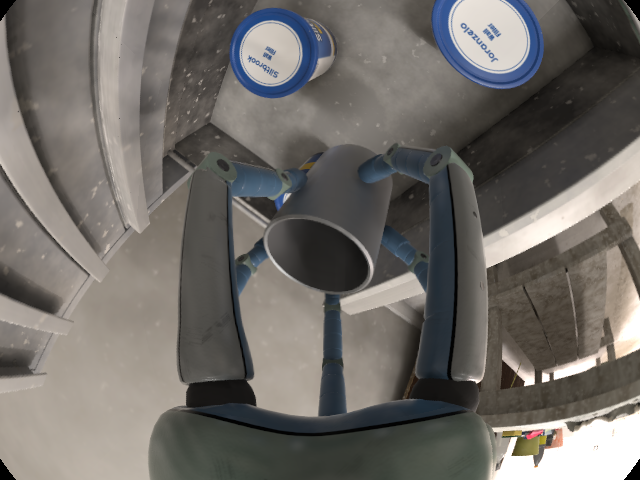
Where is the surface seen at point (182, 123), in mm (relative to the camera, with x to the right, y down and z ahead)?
(-250, -212, 337)

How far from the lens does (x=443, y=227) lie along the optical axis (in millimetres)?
53

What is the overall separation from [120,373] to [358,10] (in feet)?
3.54

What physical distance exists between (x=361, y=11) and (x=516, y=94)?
243 millimetres

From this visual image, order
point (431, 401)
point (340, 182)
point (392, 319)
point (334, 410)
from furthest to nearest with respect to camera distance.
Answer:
point (392, 319) → point (340, 182) → point (334, 410) → point (431, 401)

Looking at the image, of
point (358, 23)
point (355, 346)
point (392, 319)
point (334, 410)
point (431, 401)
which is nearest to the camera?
point (431, 401)

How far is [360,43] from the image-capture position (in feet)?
0.79

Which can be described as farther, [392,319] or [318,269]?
[392,319]

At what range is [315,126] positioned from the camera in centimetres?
36.8

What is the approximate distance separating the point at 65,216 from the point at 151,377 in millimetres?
743

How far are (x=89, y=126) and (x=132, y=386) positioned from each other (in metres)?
0.82

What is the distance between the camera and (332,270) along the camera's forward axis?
0.18 metres

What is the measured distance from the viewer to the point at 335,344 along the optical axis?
15.2cm

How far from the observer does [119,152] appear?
142 millimetres

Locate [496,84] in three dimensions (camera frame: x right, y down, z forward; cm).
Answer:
(16.9, -14.9, 14.2)

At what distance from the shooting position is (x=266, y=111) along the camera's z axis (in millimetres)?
374

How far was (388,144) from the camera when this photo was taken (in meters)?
0.35

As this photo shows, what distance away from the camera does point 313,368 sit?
873 mm

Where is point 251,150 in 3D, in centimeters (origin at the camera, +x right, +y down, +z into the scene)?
(-14.4, -18.8, 45.2)

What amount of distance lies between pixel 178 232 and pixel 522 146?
1018 millimetres

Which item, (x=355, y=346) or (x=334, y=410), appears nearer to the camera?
(x=334, y=410)

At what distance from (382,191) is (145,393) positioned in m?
0.90

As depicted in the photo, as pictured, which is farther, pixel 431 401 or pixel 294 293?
pixel 294 293
